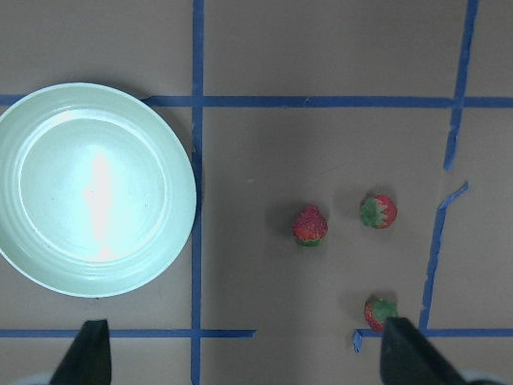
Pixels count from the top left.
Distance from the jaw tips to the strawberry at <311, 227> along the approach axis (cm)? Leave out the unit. 26.1
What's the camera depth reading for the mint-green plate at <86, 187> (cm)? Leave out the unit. 42.6
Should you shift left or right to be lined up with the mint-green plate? left
